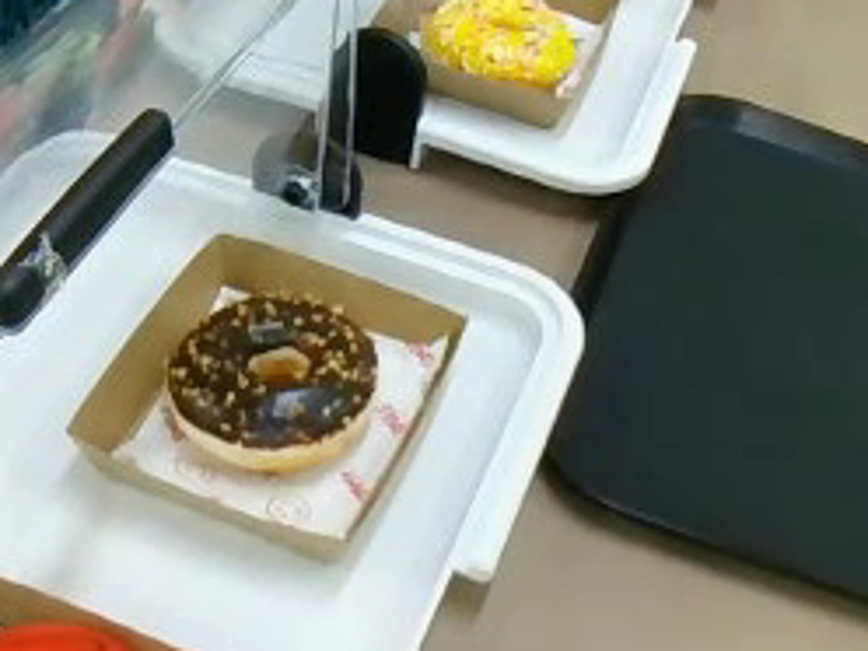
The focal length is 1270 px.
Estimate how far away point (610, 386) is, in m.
0.607
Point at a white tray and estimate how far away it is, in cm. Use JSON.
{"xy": [603, 148], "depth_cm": 71.9}
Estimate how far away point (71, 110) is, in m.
0.428
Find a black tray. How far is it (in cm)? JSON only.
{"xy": [813, 383], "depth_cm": 61.9}
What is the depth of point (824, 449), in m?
0.590
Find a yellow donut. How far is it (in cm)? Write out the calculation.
Position in the image: (484, 33)
Opposite edges: (429, 23), (574, 47)
Size in pixels = √((574 - 429)² + (47 - 23)²) = 147 px
Physical size ≈ 8.9 cm
Depth = focal length × physical size / size in pixels = 1270 × 8.9 / 147 = 76.9 cm
